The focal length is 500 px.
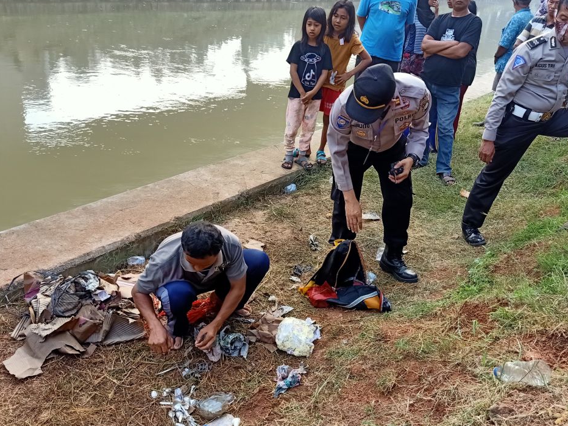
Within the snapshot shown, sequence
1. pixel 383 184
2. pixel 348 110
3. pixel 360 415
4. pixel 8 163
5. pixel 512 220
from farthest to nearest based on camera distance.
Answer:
pixel 8 163 → pixel 512 220 → pixel 383 184 → pixel 348 110 → pixel 360 415

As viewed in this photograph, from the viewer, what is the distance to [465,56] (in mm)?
4529

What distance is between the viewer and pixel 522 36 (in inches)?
213

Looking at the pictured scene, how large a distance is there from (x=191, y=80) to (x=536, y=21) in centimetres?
553

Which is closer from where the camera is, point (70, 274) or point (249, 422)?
point (249, 422)

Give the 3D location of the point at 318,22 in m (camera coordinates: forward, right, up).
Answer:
(4.36, 0.30, 1.67)

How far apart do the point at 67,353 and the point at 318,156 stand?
313cm

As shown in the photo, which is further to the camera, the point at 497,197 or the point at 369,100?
the point at 497,197

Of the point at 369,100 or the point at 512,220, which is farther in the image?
the point at 512,220

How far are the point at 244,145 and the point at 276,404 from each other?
4491mm

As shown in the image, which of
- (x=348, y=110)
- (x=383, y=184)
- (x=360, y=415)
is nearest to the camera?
(x=360, y=415)

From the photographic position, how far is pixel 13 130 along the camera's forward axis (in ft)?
20.1

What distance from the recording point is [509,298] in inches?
105

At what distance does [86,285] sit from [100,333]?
300 millimetres

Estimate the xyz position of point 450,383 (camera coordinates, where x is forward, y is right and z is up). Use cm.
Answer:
(216, 72, -74)

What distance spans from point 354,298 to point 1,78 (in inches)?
286

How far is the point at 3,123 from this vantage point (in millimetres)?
6302

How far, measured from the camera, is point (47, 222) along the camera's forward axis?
362 cm

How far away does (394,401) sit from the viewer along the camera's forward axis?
2183 millimetres

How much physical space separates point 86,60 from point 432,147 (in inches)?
276

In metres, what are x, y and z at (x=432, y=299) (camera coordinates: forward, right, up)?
(3.06, 0.91, -0.53)

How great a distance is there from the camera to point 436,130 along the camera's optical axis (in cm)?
495

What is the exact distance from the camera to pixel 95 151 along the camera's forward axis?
5.86 metres
